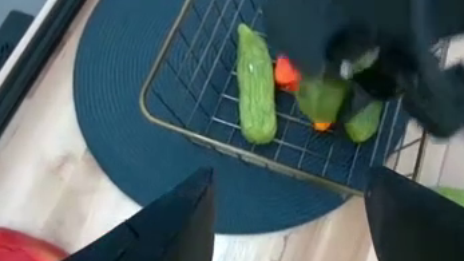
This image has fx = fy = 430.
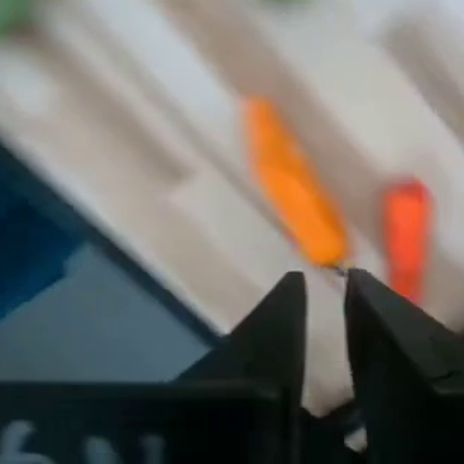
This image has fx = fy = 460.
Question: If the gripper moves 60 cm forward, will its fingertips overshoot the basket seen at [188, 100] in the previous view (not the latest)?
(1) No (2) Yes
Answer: 2

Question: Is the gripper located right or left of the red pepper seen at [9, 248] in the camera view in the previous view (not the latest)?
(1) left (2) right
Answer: 2

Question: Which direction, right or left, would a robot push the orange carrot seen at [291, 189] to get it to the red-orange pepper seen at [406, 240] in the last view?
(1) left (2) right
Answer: 2

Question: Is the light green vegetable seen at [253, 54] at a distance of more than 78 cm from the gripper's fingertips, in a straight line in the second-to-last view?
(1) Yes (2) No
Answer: 2

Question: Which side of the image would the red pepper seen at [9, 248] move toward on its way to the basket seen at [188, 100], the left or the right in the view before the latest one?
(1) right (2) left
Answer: 1

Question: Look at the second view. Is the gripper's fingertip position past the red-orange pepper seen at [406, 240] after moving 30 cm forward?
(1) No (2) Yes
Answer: 2

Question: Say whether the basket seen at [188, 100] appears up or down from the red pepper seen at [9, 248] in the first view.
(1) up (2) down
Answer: 1

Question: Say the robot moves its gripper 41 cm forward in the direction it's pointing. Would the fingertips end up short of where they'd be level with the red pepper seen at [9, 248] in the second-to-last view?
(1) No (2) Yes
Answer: 1

